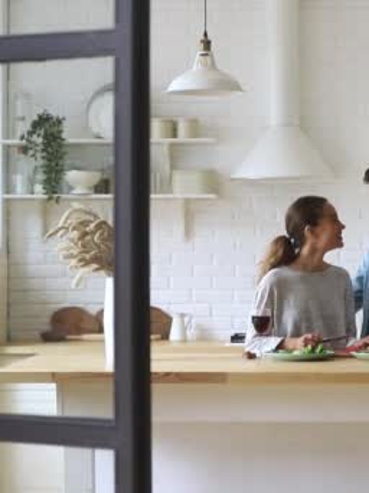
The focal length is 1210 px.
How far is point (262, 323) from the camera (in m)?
4.656
